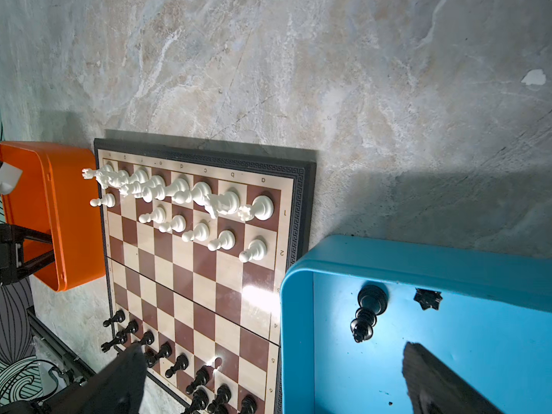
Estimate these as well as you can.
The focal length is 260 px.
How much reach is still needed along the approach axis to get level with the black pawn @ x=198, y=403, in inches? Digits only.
4.0
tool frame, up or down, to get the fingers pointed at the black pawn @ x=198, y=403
down
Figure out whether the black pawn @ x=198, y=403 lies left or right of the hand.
left
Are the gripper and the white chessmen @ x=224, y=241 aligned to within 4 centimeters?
No
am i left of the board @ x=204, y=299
No
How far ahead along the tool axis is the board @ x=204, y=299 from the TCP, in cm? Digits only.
13.6
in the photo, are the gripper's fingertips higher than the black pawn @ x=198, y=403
Yes
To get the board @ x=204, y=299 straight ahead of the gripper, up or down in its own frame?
down
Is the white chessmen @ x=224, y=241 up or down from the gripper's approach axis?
down
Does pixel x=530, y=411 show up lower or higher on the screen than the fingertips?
Lower
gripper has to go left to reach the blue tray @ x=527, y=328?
No
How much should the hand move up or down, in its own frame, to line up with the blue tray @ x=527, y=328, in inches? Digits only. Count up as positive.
-1.3
